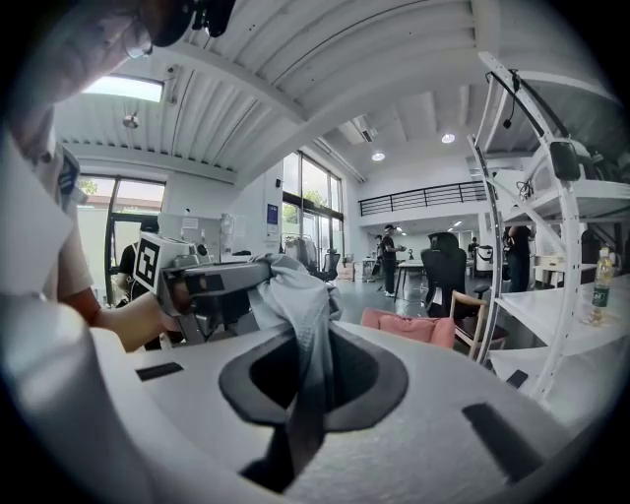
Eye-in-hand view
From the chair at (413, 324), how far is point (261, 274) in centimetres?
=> Approx. 110 centimeters
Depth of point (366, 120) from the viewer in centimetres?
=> Approx. 388 centimeters
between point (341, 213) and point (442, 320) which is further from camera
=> Point (341, 213)
